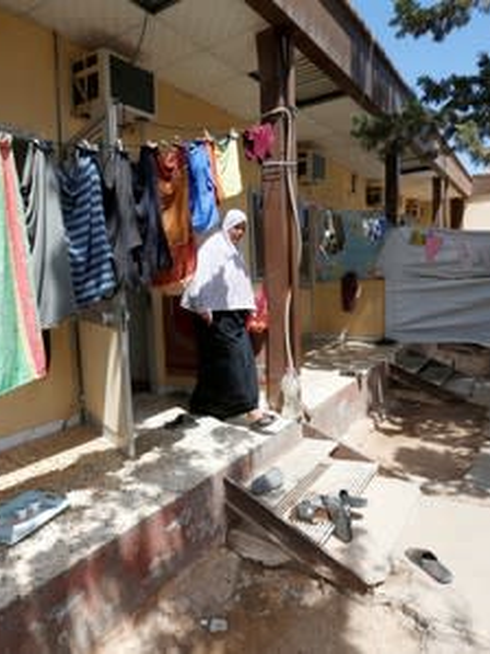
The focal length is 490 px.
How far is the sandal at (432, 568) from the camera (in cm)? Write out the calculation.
Edge pixels: (411, 548), (451, 581)
True size: about 28.4 cm
Size in pixels = sqrt((451 - 411)^2 + (581 - 548)^2) = 52 px
Distance from the camera = focal length * true size / size in pixels = 490 * 28.4 / 52 = 267.6 cm
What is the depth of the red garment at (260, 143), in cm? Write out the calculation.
Edge pixels: (259, 123), (259, 162)
True size: about 30.0 cm
Size in pixels = 162 - 123 = 39 px
Distance from the camera = focal length * true size / size in pixels = 490 * 30.0 / 39 = 376.9 cm
